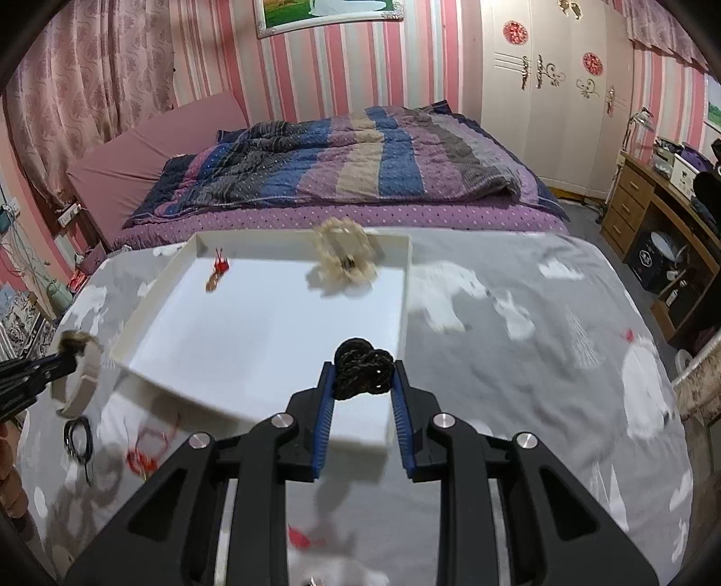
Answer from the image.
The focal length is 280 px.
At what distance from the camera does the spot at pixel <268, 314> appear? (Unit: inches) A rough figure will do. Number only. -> 12
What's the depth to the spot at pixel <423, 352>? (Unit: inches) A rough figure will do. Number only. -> 10
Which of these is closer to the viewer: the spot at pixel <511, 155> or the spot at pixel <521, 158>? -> spot at pixel <511, 155>
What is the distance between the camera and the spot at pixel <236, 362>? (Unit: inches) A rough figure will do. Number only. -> 10
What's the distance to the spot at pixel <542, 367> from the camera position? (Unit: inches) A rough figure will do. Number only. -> 9
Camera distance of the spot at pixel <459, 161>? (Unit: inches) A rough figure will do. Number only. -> 43
